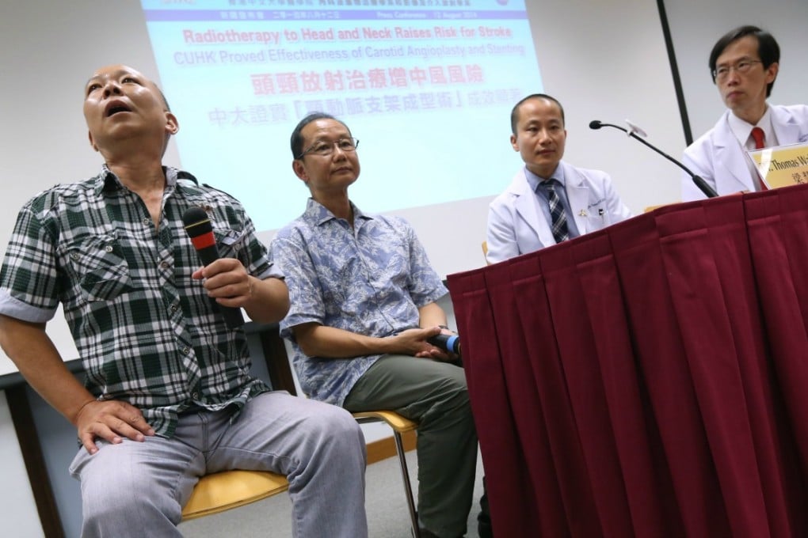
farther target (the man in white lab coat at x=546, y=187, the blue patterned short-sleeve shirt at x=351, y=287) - The man in white lab coat.
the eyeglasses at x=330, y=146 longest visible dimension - 0.17 metres.
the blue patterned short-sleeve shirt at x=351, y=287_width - 0.50 metres.
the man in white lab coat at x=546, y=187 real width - 0.45 metres.
